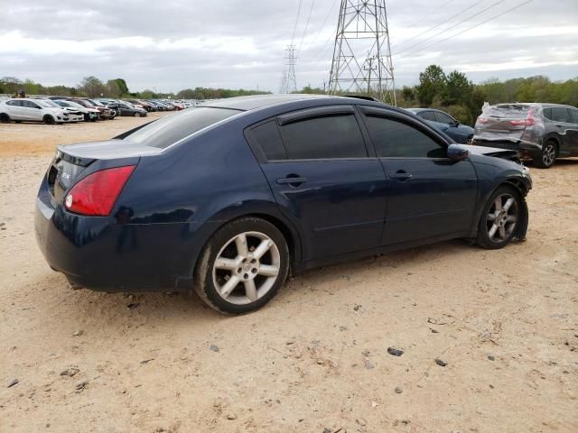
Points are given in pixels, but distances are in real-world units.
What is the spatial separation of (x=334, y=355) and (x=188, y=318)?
113cm

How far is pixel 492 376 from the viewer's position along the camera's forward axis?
9.30ft

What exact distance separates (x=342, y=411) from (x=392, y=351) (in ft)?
2.33

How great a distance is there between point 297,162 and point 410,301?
1.40 m

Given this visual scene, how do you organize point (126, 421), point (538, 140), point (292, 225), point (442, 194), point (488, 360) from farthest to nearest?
point (538, 140) → point (442, 194) → point (292, 225) → point (488, 360) → point (126, 421)

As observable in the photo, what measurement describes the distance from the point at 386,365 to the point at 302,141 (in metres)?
1.77

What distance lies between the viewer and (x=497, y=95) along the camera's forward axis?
2611 inches

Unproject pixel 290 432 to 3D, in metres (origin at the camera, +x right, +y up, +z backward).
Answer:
(0.01, -1.05, -2.37)

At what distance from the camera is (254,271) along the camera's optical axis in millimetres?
3535

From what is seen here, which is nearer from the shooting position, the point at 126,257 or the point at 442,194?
the point at 126,257

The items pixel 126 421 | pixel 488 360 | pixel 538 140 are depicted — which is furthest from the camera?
pixel 538 140

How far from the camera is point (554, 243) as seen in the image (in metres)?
5.47

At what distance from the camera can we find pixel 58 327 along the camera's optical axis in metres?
3.39

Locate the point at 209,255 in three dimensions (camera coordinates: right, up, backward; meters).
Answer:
(-0.54, -0.27, -3.32)

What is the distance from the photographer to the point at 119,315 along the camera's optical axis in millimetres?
3564

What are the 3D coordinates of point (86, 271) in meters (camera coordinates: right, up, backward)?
(-1.28, -0.34, -3.08)

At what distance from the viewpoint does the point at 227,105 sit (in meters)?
4.02

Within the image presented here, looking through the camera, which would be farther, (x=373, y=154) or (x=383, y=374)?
(x=373, y=154)

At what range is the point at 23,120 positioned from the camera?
3059 cm

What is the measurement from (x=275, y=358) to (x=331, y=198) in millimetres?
1347

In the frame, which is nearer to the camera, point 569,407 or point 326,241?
point 569,407

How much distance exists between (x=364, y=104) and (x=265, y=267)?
168cm

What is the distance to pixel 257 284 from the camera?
3672mm
